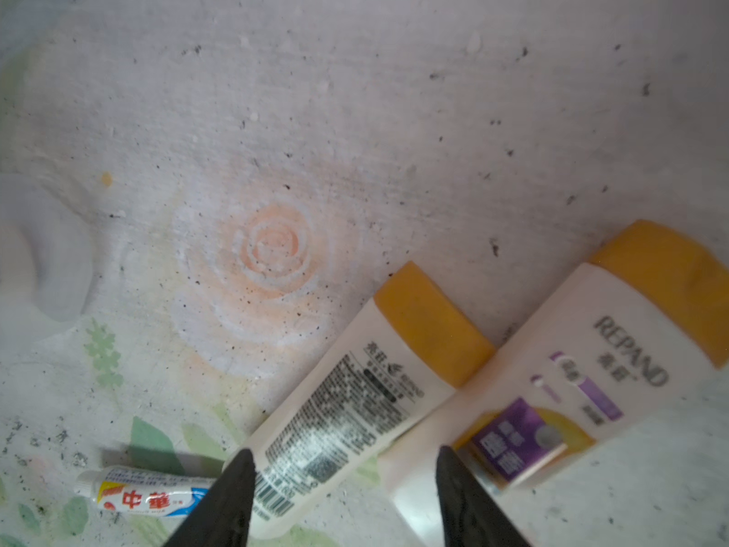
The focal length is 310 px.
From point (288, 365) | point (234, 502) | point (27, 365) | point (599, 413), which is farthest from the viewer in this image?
point (27, 365)

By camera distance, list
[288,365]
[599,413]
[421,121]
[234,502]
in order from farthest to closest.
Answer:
1. [288,365]
2. [421,121]
3. [599,413]
4. [234,502]

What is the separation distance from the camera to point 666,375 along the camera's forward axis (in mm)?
92

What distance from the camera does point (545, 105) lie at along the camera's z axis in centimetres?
10.9

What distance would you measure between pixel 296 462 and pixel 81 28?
19.4 centimetres

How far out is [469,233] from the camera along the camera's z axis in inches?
4.64

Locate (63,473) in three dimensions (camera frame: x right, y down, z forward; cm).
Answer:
(-18.2, 11.2, 16.7)

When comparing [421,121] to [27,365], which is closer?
[421,121]

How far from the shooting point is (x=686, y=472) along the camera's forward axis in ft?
0.384

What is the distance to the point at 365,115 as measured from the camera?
11.8 cm

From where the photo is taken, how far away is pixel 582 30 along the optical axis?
0.105 metres

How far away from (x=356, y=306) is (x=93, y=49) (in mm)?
157

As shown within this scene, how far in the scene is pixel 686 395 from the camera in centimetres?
11.4

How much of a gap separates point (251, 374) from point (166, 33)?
0.141 m

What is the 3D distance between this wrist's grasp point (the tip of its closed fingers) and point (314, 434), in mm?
20

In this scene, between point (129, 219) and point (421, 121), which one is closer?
point (421, 121)

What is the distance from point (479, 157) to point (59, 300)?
21.2cm

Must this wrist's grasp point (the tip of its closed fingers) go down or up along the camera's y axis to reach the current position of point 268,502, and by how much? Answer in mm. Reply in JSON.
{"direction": "down", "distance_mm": 29}

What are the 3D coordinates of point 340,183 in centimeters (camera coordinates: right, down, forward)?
(-1.0, -3.3, 12.2)

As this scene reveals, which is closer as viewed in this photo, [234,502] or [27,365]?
[234,502]

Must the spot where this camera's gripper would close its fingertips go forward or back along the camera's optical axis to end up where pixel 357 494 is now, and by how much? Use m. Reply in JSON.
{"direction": "forward", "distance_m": 0.046}

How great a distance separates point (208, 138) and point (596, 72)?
0.142 meters

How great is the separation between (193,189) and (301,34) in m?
0.073

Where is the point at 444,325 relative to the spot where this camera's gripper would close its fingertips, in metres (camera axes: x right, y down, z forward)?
(0.032, -0.038, 0.009)

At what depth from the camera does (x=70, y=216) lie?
143 mm

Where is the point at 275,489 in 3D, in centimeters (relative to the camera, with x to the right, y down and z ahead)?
(-3.5, 7.8, 11.3)

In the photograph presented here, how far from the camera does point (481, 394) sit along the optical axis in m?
0.104
